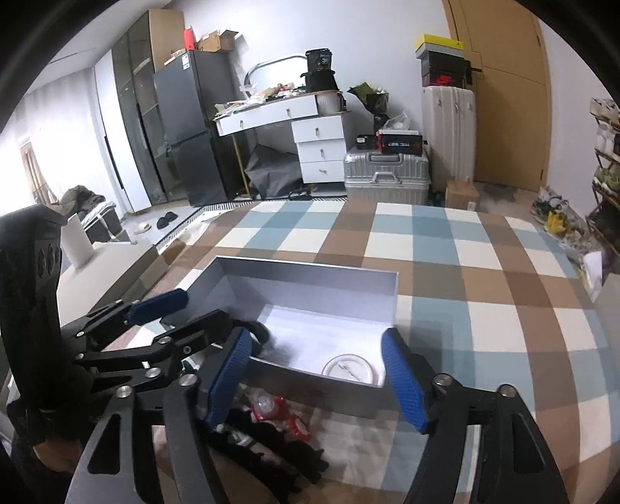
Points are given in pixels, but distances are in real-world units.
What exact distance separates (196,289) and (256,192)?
1755 mm

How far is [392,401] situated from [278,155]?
202.7cm

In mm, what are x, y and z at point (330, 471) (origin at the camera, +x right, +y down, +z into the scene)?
(9, 139, 121)

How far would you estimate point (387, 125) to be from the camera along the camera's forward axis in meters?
1.283

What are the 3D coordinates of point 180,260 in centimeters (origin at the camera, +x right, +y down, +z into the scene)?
(-24.0, -1.6, 37.1)

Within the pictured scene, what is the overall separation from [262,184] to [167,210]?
4.202 ft

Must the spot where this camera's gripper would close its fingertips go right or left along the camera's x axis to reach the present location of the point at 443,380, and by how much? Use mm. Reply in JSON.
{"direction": "right", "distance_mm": 44}

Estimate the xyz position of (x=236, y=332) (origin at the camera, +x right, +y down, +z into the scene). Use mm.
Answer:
(-38, 30, 105)

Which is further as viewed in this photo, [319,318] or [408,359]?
[319,318]

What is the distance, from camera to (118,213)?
2370 millimetres

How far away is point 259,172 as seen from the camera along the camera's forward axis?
1698 millimetres

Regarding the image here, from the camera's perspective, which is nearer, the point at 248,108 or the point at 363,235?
the point at 363,235

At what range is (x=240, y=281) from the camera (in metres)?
0.248

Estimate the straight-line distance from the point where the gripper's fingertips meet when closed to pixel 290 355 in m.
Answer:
0.091

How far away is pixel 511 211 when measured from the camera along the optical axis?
1143mm

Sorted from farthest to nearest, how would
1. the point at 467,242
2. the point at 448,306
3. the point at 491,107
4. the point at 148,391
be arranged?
1. the point at 491,107
2. the point at 467,242
3. the point at 448,306
4. the point at 148,391

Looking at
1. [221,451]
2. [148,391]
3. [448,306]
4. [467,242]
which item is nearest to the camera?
[148,391]

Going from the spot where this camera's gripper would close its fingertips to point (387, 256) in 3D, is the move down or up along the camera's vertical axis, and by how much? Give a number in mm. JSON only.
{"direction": "up", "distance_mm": 52}

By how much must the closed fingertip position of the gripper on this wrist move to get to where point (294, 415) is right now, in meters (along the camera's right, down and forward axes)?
(-0.017, 0.069, 0.019)

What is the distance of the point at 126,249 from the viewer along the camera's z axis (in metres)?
0.354

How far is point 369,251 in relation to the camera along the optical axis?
31.3 centimetres

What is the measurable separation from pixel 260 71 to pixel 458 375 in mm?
2197

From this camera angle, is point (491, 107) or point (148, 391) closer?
point (148, 391)

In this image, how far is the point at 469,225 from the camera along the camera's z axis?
1.081 feet

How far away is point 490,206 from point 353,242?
144.3cm

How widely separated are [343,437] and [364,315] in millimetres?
110

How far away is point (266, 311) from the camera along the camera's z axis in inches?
9.76
